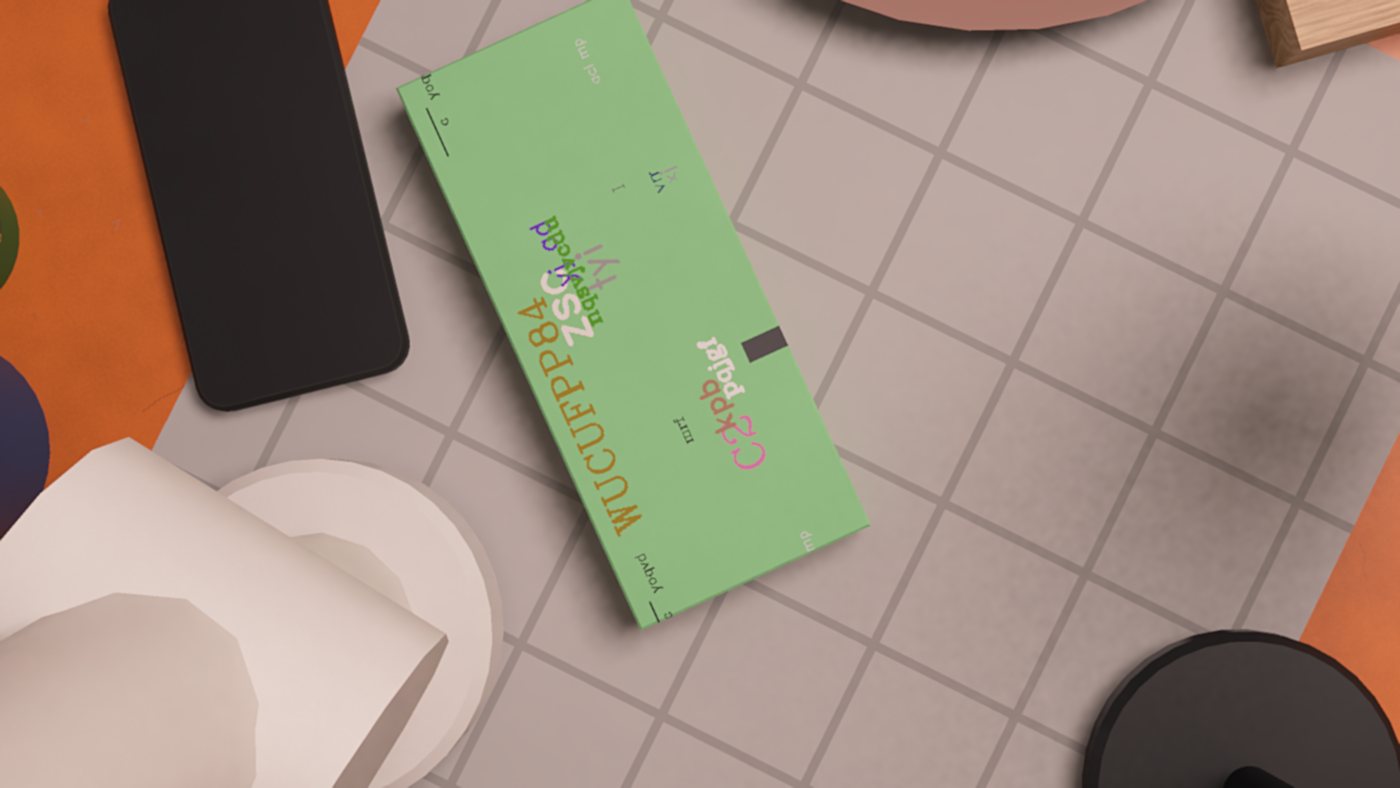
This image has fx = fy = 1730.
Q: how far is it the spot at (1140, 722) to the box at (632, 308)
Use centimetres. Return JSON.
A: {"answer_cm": 20.7}
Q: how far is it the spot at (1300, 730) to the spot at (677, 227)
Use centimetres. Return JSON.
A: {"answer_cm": 25.2}
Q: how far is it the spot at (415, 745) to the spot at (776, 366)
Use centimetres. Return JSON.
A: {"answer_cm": 16.1}
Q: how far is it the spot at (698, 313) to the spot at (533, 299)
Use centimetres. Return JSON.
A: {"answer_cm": 5.2}
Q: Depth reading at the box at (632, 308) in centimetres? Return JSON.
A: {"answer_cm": 54.7}
